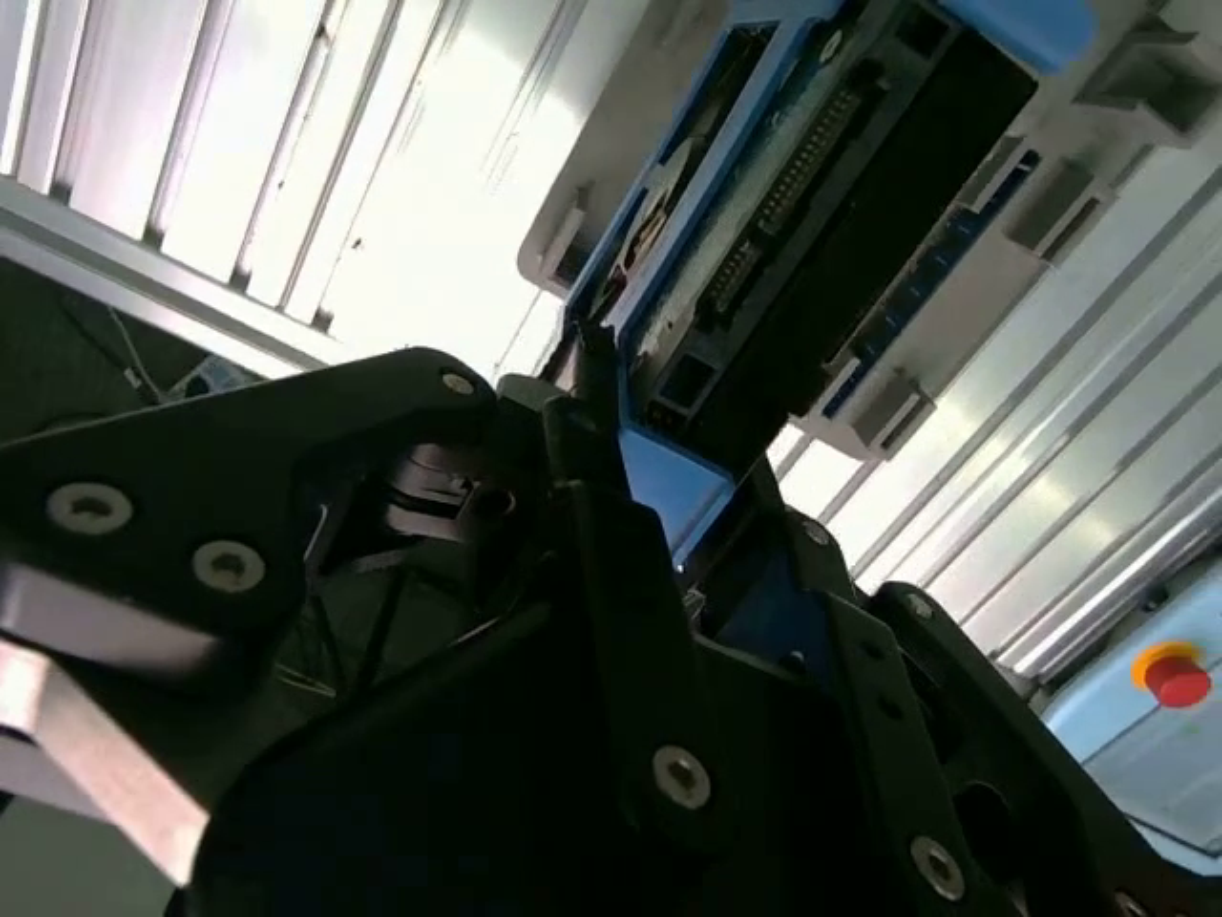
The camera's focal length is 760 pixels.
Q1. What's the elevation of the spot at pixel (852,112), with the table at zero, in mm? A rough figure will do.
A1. 236

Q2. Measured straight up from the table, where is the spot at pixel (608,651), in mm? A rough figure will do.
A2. 291

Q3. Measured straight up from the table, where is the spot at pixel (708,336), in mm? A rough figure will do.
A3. 237

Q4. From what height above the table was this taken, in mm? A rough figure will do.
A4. 344

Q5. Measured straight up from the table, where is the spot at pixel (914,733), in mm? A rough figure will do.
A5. 288

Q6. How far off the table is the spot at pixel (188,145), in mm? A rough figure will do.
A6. 0

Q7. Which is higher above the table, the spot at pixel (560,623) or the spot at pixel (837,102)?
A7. spot at pixel (560,623)

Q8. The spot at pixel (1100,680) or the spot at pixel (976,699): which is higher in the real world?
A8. spot at pixel (976,699)

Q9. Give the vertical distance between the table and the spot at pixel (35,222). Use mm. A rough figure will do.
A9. 0

